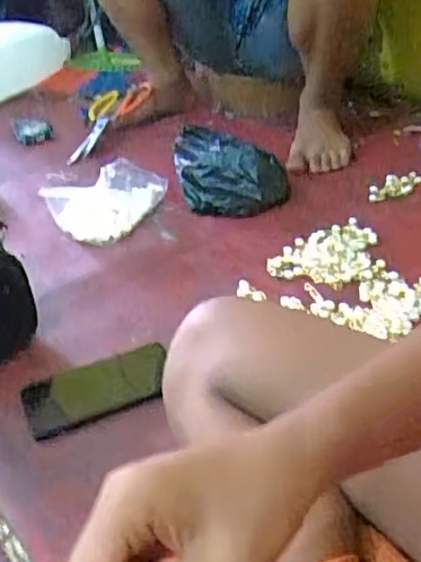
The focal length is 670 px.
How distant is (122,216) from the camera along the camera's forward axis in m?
1.047

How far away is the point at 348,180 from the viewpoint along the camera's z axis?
3.819 feet

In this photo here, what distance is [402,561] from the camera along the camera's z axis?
0.487m

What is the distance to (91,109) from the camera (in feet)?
4.716

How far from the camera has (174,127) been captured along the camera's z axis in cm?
143.1

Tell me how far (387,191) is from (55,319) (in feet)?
1.973

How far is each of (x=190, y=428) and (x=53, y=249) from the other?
53.7 centimetres

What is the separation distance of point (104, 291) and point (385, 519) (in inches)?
20.19

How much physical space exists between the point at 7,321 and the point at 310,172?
0.609 m

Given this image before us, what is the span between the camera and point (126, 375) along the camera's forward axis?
0.760 m

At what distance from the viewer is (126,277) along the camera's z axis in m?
0.932

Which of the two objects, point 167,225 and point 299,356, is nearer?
point 299,356

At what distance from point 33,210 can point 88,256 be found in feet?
0.626

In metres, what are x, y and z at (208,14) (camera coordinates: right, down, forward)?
(-0.005, -0.586, 1.445)

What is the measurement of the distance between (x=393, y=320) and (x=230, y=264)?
0.247 m

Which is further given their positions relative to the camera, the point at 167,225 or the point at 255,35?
the point at 255,35

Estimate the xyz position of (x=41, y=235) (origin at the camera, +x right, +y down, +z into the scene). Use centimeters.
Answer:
(-26.6, -7.1, 104.2)

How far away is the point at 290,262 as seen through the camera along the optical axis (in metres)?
0.934

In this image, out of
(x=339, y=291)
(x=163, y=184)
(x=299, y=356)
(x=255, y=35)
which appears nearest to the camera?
(x=299, y=356)

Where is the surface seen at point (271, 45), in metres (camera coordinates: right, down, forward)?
(0.128, -0.495, 1.388)

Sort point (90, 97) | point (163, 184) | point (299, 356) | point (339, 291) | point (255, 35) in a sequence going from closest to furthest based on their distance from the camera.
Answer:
point (299, 356) → point (339, 291) → point (163, 184) → point (255, 35) → point (90, 97)

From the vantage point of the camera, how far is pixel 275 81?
1504mm

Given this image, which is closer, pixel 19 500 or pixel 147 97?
pixel 19 500
